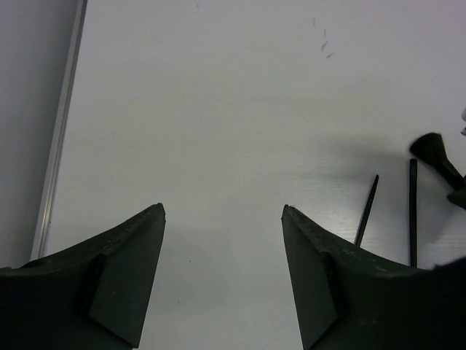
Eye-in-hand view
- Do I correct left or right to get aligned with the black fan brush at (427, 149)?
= right
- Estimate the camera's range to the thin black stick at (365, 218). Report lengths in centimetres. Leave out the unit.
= 33.7
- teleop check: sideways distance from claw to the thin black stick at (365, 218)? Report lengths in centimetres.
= right: 16.1
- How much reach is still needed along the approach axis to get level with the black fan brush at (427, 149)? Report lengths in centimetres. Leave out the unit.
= 16.4
